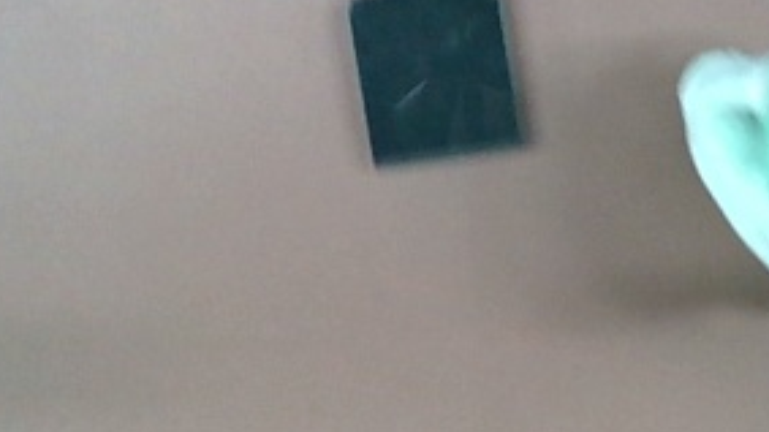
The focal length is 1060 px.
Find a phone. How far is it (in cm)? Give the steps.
Pixel: (441, 69)
Endpoints: (360, 83), (511, 59)
Apparent size = sqrt((511 - 360)^2 + (83 - 59)^2) = 153 px
True size ≈ 7.3 cm
Distance = focal length * true size / apparent size = 1060 * 7.3 / 153 = 50.6 cm
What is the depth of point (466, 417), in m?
0.530
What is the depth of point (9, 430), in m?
0.548
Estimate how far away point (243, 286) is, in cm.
52.7
